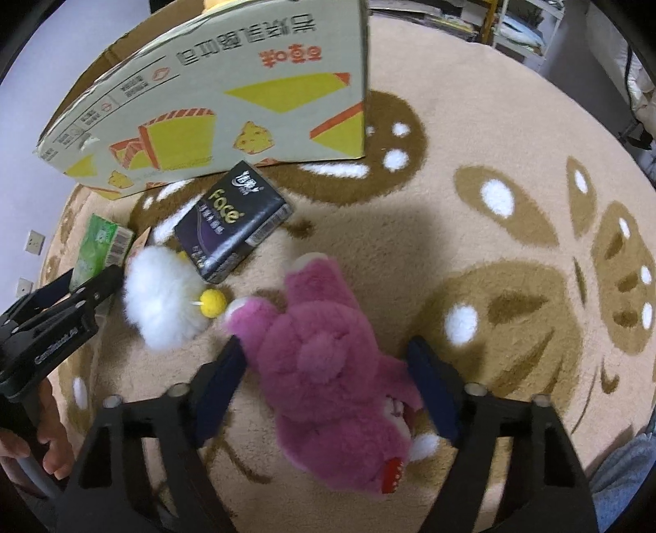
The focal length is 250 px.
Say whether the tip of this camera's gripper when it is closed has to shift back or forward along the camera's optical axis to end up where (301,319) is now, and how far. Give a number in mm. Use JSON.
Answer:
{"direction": "back", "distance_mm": 35}

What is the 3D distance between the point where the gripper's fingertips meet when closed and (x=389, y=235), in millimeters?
67

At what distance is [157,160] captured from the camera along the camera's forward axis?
0.131m

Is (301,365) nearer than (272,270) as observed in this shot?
Yes

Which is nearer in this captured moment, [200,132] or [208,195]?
[200,132]

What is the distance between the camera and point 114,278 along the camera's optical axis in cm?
14.1

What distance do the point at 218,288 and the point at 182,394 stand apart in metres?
0.085

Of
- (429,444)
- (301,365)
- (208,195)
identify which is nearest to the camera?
(301,365)

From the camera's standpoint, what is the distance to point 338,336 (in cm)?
8.8

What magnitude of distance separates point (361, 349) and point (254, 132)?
12.2 cm

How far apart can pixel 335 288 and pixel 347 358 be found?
0.103ft

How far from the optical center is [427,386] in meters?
0.083

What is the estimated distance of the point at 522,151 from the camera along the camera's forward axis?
140mm

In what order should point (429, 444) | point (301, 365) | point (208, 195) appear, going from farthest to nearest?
point (208, 195), point (429, 444), point (301, 365)

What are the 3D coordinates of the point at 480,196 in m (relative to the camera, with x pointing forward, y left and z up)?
(0.135, -0.099, 0.049)

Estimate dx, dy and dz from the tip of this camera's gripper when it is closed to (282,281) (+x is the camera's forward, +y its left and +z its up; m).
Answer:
(0.011, 0.026, 0.032)

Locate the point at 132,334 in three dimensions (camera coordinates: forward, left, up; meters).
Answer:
(0.145, 0.146, -0.047)

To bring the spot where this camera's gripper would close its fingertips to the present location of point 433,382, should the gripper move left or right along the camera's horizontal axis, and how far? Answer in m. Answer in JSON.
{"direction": "right", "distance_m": 0.037}

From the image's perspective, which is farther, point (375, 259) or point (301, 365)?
point (375, 259)

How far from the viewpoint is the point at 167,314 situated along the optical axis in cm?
10.7

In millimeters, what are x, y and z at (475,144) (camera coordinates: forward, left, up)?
(144, -109, 93)

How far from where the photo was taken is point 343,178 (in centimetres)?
15.0

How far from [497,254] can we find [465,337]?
0.054 m

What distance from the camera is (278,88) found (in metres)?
0.091

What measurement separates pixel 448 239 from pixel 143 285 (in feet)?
0.554

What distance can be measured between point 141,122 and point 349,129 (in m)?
0.118

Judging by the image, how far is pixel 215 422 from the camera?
0.072 meters
